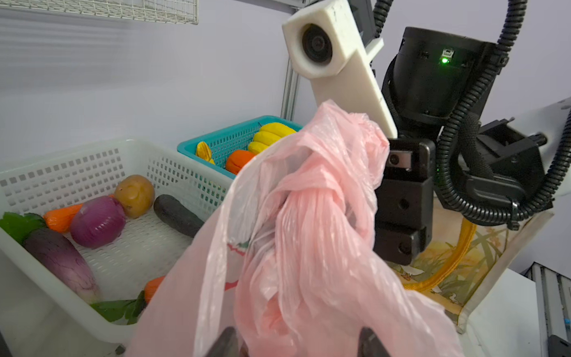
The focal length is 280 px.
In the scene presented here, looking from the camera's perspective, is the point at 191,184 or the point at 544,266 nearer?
the point at 191,184

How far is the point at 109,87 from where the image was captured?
49.9cm

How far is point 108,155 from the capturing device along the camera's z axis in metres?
0.513

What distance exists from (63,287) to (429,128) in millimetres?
344

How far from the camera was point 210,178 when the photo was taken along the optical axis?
484 mm

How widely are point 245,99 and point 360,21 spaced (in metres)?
0.627

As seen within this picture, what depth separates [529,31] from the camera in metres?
0.502

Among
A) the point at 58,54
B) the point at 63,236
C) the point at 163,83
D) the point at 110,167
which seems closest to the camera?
the point at 63,236

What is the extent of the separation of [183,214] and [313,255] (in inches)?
16.46

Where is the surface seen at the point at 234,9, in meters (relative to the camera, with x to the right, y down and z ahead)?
(-0.110, -0.344, 0.624)

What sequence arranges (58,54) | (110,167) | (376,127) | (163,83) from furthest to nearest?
1. (163,83)
2. (110,167)
3. (58,54)
4. (376,127)

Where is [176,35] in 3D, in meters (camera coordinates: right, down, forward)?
(-0.207, -0.256, 0.552)

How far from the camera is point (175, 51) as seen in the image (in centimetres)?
56.2

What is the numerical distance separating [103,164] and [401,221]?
52.2 cm

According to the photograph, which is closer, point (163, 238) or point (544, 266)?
point (163, 238)

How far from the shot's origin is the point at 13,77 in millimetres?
406

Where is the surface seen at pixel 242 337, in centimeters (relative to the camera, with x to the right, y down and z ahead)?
(-1.8, 6.2, 11.6)

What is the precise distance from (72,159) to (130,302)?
0.261 meters

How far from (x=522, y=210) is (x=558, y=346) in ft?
1.302

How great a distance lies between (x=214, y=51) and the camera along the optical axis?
62.7cm

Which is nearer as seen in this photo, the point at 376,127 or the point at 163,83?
the point at 376,127

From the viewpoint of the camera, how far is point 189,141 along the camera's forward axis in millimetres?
570

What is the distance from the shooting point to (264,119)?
770 millimetres
